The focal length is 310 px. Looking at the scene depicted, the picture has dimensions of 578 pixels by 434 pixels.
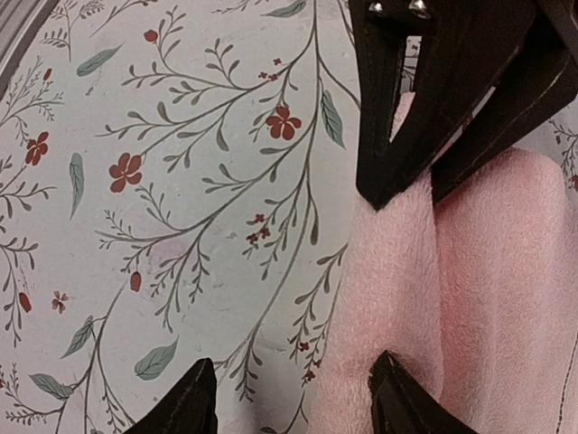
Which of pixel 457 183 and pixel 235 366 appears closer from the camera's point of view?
pixel 457 183

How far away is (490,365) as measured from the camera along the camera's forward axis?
0.10 metres

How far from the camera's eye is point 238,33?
13.7 centimetres

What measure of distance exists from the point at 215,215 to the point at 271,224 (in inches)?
0.91

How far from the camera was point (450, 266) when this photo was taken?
11.2cm

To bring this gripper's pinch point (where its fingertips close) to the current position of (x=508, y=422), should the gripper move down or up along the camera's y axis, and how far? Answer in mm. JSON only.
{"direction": "down", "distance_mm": 51}

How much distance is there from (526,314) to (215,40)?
202 mm

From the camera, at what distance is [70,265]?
115 mm

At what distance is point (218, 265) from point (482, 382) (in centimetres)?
12.7

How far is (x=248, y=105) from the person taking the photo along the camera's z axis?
5.14 inches

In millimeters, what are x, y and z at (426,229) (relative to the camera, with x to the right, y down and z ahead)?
(44, 5, 94)

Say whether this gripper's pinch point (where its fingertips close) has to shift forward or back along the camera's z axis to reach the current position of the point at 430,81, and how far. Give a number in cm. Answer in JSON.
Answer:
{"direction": "back", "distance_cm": 2.7}

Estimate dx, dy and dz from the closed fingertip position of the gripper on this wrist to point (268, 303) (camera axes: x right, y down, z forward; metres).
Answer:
(-0.010, -0.018, 0.025)

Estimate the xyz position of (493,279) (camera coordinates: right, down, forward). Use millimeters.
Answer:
(87, 28, 110)

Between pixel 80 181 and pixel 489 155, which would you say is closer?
pixel 489 155

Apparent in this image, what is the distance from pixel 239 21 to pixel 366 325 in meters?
0.15

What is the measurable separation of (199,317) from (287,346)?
37 mm

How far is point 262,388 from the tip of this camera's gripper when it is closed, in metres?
0.03

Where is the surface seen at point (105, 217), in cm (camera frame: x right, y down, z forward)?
(-8.2, 0.1, 12.0)

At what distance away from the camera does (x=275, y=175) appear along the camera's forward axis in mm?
126

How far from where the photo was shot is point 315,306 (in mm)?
119

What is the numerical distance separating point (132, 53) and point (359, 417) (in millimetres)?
193

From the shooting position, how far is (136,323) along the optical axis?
113mm

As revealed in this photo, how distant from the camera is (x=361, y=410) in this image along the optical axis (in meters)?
0.09
